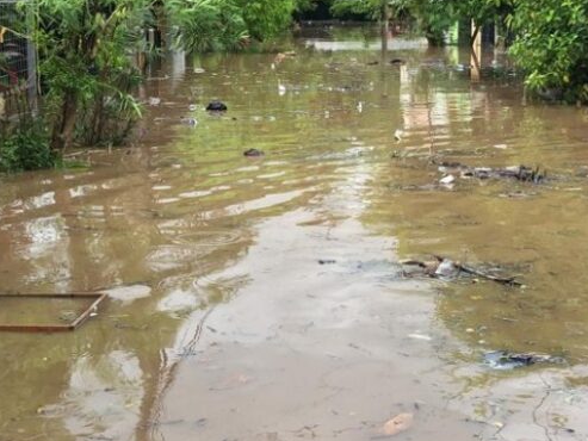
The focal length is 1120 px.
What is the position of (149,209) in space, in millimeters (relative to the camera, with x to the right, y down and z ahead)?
(-1331, -107, 10475)

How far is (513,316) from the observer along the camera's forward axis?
677cm

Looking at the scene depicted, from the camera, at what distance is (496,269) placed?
7863 millimetres

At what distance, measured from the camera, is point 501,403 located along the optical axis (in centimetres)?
539

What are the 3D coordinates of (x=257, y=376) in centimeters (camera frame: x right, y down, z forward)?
(-19, 82, 592)

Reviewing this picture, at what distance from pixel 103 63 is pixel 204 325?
6.65 metres

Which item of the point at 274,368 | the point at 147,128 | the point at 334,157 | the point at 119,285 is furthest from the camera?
the point at 147,128

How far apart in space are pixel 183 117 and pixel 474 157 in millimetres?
6488

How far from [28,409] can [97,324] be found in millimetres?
1360

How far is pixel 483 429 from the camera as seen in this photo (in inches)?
200

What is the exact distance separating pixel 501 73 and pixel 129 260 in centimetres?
2061

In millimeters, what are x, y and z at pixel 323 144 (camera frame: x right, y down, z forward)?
(400, -1010, 14916)

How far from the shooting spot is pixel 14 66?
19.0 meters

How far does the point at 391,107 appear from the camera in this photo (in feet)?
65.8

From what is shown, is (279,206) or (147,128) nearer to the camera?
(279,206)

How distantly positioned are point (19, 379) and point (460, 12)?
21.8 m

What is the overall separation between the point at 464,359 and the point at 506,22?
61.0 ft

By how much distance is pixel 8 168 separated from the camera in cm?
1240

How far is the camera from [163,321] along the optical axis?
6.93 meters

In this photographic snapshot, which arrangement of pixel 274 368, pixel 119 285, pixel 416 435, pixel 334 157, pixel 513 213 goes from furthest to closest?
pixel 334 157, pixel 513 213, pixel 119 285, pixel 274 368, pixel 416 435

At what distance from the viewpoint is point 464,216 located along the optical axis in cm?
971

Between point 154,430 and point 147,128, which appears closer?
point 154,430

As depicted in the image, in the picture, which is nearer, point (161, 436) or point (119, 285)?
point (161, 436)
